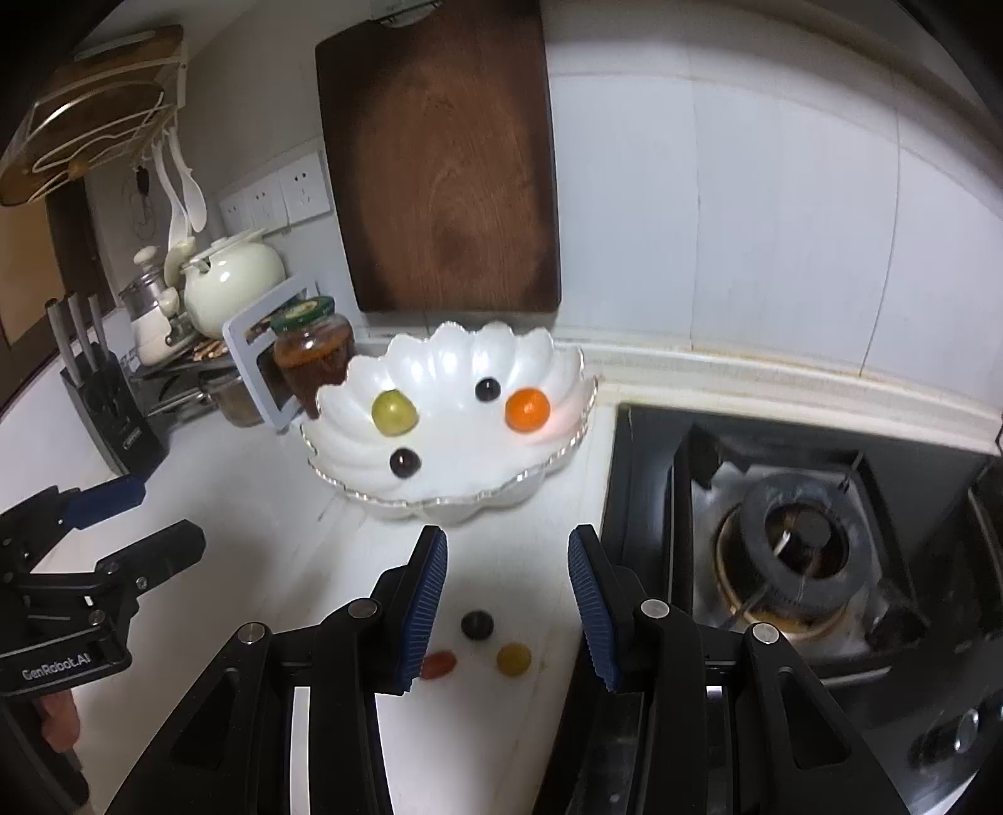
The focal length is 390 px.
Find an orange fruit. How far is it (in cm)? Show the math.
Position in the image: (528, 410)
Endpoints: (504, 410), (551, 410)
Size in the image = 551 - 504 = 47 px
True size ≈ 4.5 cm
Distance from the camera = focal length * true size / size in the image = 390 * 4.5 / 47 = 37.3 cm
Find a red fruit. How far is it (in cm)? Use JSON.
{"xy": [439, 664], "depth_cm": 21.6}
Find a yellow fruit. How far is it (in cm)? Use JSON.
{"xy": [514, 660], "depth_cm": 21.2}
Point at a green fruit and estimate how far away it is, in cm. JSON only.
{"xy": [393, 412], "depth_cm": 38.5}
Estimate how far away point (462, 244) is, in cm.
38.2
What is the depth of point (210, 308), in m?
0.373
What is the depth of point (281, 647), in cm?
6.5
